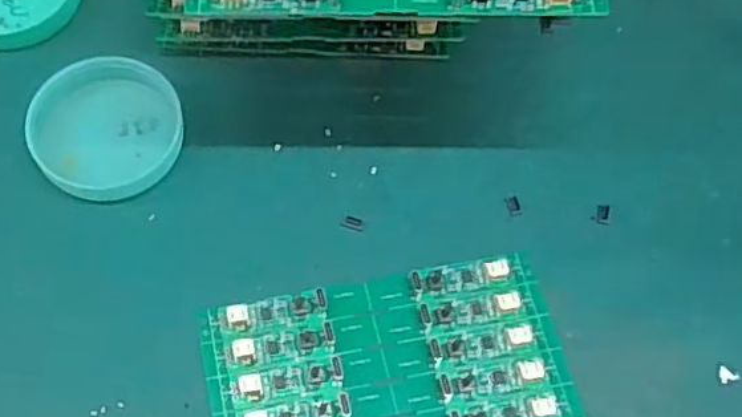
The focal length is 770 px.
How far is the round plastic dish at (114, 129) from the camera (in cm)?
32.8
